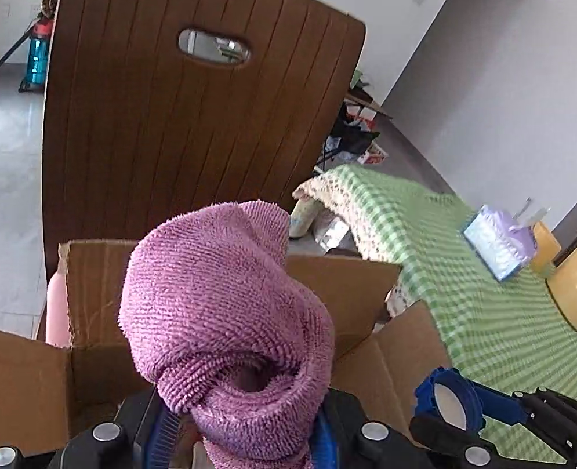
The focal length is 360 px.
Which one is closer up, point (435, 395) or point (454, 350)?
The nearer one is point (435, 395).
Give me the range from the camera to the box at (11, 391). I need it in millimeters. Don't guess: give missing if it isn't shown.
It's roughly 152 mm from the lens.
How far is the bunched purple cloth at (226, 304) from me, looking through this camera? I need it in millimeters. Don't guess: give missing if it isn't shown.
Close to 83 mm.
